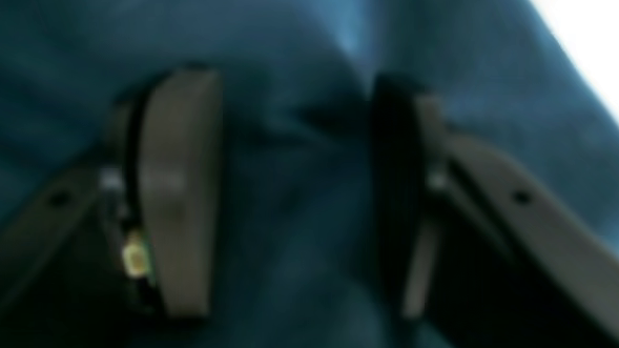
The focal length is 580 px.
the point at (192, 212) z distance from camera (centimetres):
9.1
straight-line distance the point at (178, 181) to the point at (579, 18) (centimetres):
12.6
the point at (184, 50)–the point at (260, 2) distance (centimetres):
1.9
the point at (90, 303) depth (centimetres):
8.4
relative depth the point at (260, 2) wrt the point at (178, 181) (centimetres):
3.3
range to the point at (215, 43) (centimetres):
11.9
